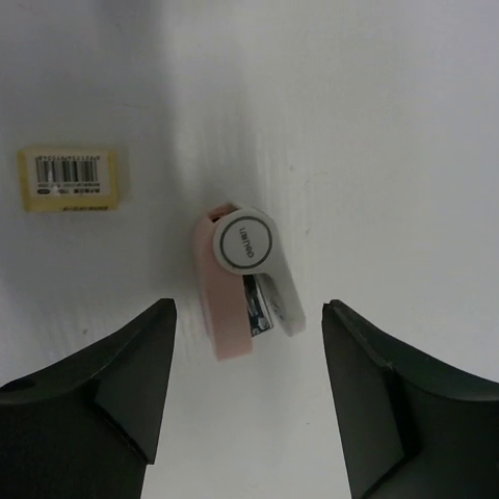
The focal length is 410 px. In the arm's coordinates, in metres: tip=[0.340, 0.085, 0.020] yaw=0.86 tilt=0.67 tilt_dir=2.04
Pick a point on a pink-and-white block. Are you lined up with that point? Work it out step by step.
Pink-and-white block: pixel (237, 280)
Where the gripper would land if it went straight down: (235, 298)
Error right in the image ≈ 0.001 m
Error up in the image ≈ 0.007 m
Image right, in the arm's axes = (cos(yaw), sin(yaw)) = (cos(0.86), sin(0.86)) = (0.652, 0.758)
Image up, in the arm's axes = (-sin(yaw), cos(yaw)) = (-0.758, 0.652)
Move = error right × image right + error up × image up = 0.001 × (0.652, 0.758) + 0.007 × (-0.758, 0.652) = (-0.005, 0.005) m
New position = tip + move = (0.340, 0.085) + (-0.005, 0.005) = (0.335, 0.090) m
Length of the move = √((-0.005)² + 0.005²) = 0.007 m
Lined up (within 0.02 m)? 0.007 < 0.02, so yes
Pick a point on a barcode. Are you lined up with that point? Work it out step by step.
Barcode: pixel (70, 178)
Where the gripper would land if it went straight down: (235, 298)
Error right in the image ≈ -0.057 m
Error up in the image ≈ 0.048 m
Image right, in the arm's axes = (cos(yaw), sin(yaw)) = (cos(0.86), sin(0.86)) = (0.652, 0.758)
Image up, in the arm's axes = (-sin(yaw), cos(yaw)) = (-0.758, 0.652)
Move = error right × image right + error up × image up = -0.057 × (0.652, 0.758) + 0.048 × (-0.758, 0.652) = (-0.074, -0.012) m
New position = tip + move = (0.340, 0.085) + (-0.074, -0.012) = (0.266, 0.073) m
Length of the move = √((-0.074)² + (-0.012)²) = 0.075 m
Lined up (within 0.02 m)? 0.075 ≥ 0.02, so no
